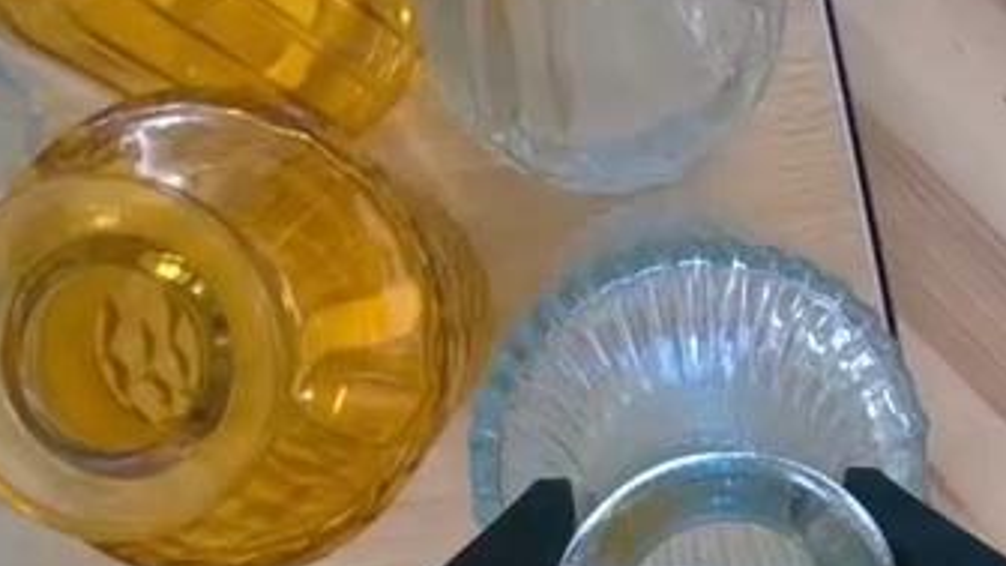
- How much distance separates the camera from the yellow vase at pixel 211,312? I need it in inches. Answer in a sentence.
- Along the camera's viewing axis, the yellow vase at pixel 211,312 is 4.7 in out.
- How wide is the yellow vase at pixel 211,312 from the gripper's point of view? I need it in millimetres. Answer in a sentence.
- The yellow vase at pixel 211,312 is roughly 62 mm across.
